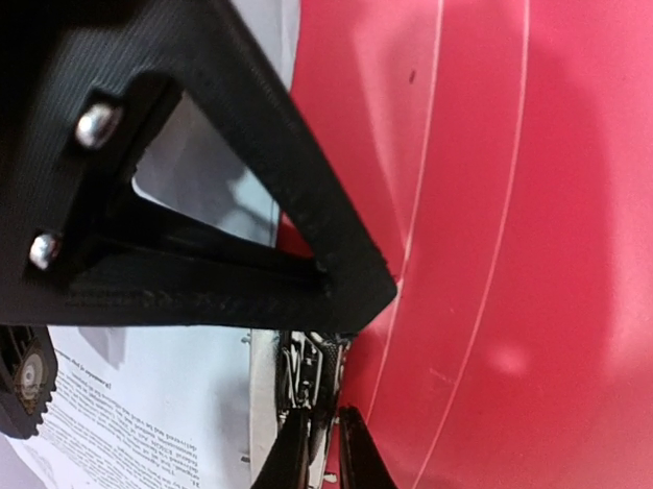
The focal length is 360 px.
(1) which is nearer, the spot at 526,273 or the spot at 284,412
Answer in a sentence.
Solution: The nearer one is the spot at 526,273.
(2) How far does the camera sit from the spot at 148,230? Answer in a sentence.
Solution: Its depth is about 0.065 meters.
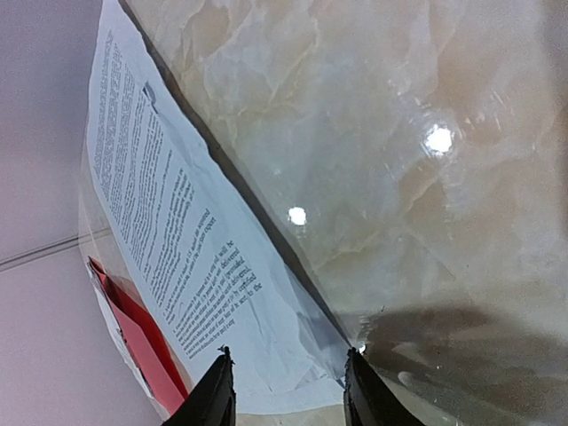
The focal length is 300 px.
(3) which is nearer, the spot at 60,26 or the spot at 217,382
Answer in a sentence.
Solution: The nearer one is the spot at 217,382.
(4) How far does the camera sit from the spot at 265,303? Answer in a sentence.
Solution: Its depth is about 0.127 meters.
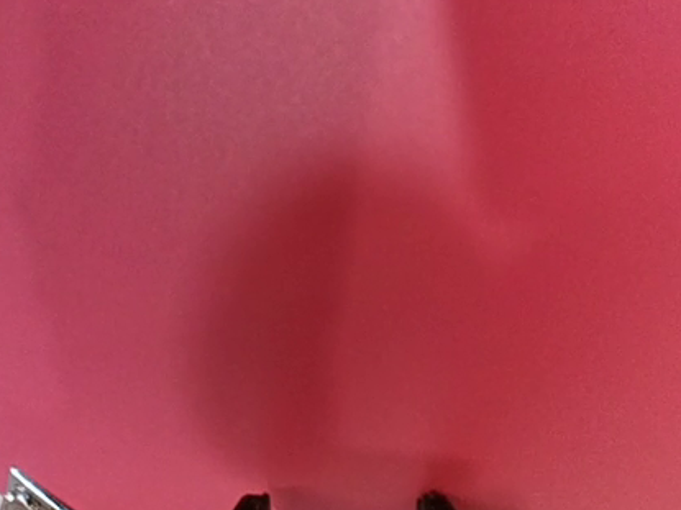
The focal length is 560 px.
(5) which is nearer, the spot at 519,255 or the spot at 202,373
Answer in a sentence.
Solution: The nearer one is the spot at 519,255.
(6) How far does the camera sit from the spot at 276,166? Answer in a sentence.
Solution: Its depth is about 0.068 meters.
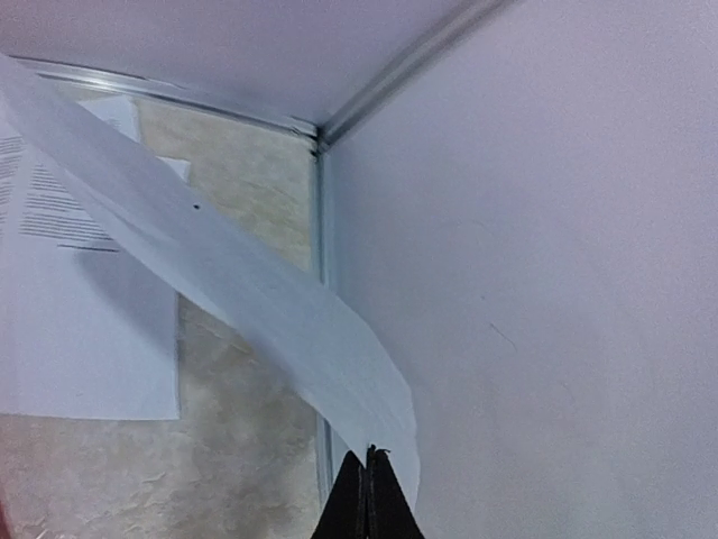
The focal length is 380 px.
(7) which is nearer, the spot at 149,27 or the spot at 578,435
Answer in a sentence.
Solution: The nearer one is the spot at 578,435.
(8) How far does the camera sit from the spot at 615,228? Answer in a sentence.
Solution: Its depth is about 0.240 meters.
